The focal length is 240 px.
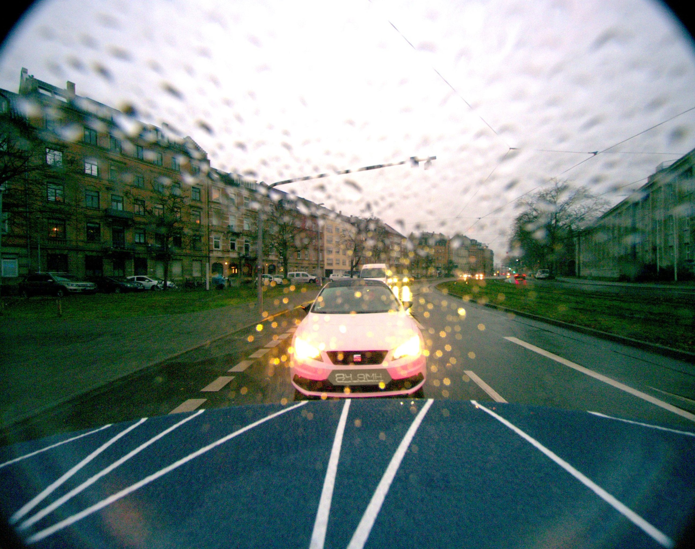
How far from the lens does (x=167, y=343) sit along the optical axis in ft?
20.1

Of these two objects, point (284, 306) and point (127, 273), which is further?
point (127, 273)

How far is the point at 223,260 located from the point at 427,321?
122ft

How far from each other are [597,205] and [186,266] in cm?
6302

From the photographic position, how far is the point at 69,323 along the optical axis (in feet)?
26.6

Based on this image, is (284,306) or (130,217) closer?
(284,306)

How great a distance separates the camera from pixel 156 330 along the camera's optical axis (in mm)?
7250

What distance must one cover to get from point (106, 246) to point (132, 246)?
2208 millimetres

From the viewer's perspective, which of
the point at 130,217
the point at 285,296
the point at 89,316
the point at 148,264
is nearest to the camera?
the point at 89,316

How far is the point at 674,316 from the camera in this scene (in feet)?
25.9

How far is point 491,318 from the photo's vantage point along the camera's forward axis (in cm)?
857

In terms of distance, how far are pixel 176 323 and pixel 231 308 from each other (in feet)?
11.9

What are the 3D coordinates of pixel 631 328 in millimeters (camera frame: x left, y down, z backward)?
(-7283, 1326, -6291)

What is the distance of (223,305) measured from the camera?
1260 centimetres

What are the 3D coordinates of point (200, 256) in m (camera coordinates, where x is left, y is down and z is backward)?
(21.40, -2.97, -35.14)

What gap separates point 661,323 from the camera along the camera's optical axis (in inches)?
269

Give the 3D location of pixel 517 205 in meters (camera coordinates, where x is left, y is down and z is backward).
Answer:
(-31.61, -13.34, -45.62)

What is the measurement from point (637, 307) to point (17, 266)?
144 ft

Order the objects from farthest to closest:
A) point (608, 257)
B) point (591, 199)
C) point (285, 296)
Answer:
point (608, 257)
point (591, 199)
point (285, 296)

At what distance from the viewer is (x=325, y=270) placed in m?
58.5

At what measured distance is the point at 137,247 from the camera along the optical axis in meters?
29.3

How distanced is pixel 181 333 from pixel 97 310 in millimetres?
7448

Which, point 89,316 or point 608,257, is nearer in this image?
point 89,316
